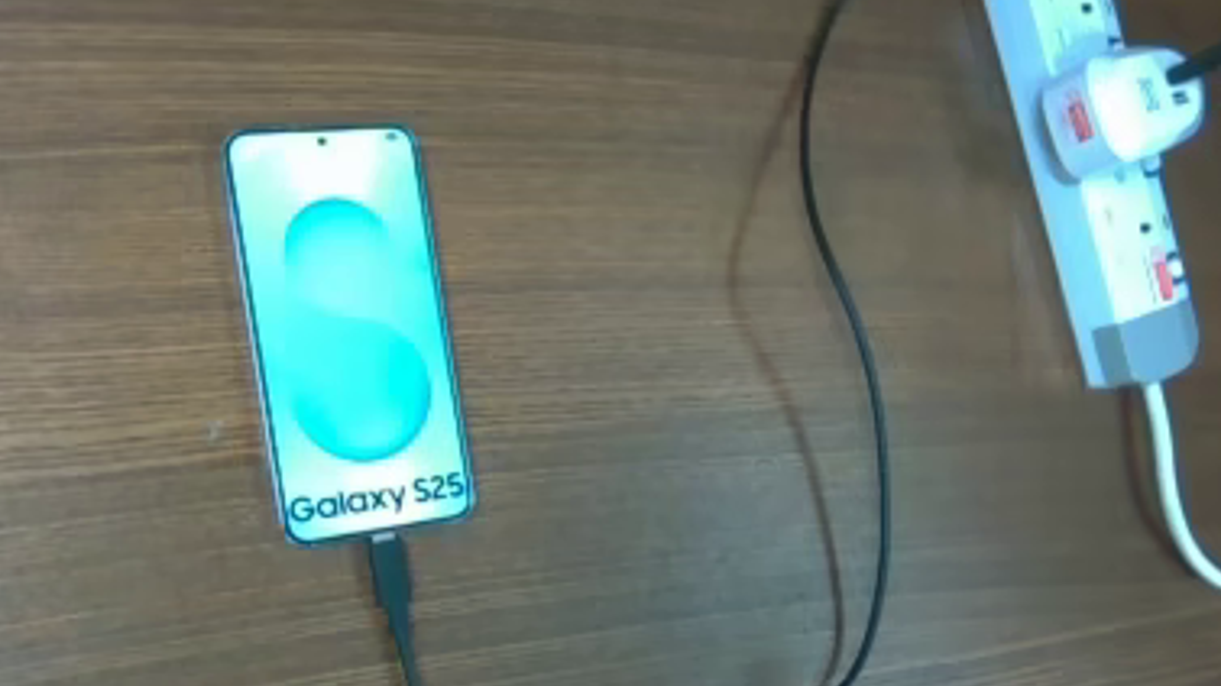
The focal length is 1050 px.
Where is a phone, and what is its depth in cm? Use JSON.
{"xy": [322, 182], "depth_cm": 37.3}
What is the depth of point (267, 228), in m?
0.366
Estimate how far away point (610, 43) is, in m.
0.429
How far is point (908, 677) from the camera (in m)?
0.464
